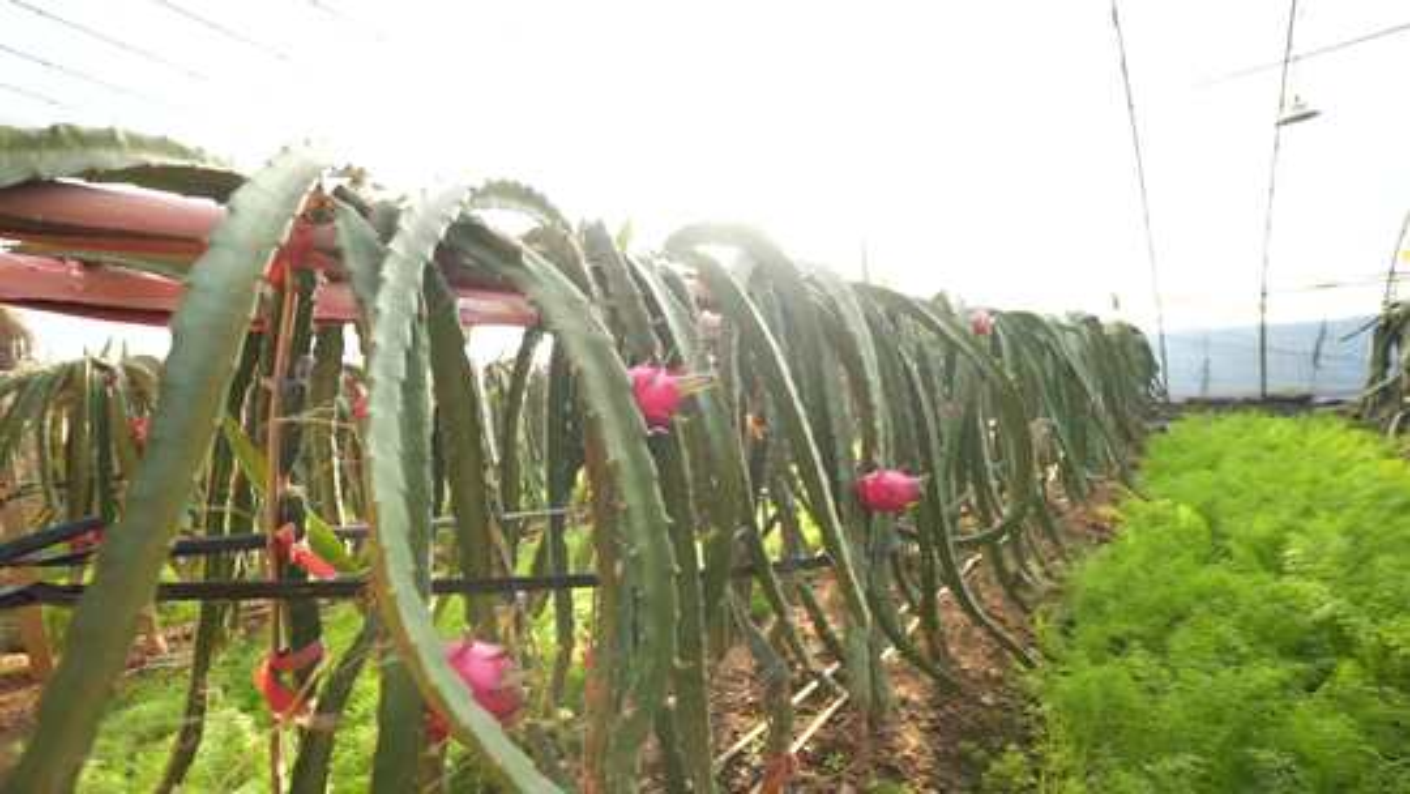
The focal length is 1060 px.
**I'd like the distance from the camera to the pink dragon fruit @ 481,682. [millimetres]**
1012mm.

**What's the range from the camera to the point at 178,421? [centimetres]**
99cm.

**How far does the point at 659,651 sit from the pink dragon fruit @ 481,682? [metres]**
0.18m.

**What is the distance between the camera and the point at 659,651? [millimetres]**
1058mm.

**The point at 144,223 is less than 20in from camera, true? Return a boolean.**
False

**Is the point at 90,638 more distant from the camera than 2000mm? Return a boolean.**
False

